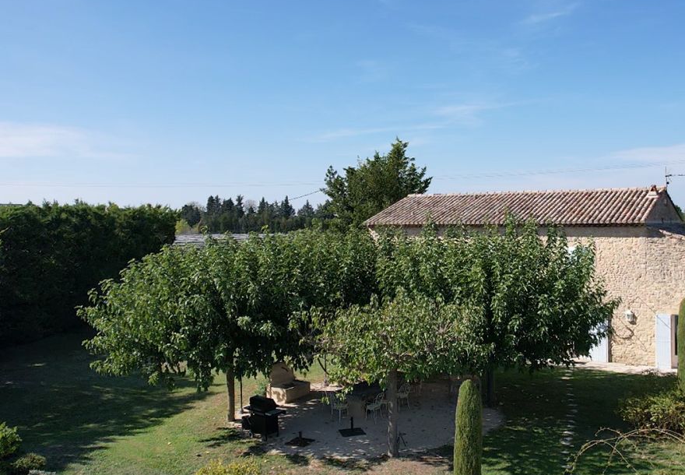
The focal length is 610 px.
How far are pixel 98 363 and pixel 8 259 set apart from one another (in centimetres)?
1264

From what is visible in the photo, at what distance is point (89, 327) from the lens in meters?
31.7

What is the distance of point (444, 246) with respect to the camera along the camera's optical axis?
15.8 m

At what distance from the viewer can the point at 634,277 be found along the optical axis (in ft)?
70.0

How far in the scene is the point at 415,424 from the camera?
53.9 ft

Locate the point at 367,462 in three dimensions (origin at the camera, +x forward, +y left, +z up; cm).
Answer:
(1381, -59, -499)

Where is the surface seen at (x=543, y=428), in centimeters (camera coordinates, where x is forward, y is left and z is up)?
(1535, -511, -484)

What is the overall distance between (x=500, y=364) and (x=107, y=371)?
10.0 meters

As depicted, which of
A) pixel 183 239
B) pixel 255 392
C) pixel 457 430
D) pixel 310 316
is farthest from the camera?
pixel 183 239

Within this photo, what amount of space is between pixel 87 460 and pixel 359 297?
729 centimetres

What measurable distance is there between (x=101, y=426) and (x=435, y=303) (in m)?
9.97

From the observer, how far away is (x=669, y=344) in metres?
20.7

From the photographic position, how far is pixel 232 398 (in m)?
17.0

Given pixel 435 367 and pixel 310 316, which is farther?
pixel 310 316

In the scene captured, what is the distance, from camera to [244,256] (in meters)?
15.1

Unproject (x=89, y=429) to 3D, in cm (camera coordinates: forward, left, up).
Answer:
(1731, 672, -512)

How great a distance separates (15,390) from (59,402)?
2535 millimetres

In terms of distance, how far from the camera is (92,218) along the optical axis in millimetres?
30852

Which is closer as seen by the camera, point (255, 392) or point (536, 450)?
point (536, 450)

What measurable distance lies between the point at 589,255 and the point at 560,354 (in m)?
2.75

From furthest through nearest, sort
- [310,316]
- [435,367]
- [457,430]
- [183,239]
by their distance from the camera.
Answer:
[183,239], [310,316], [435,367], [457,430]

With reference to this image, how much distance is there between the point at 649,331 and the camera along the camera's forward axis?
2138 cm
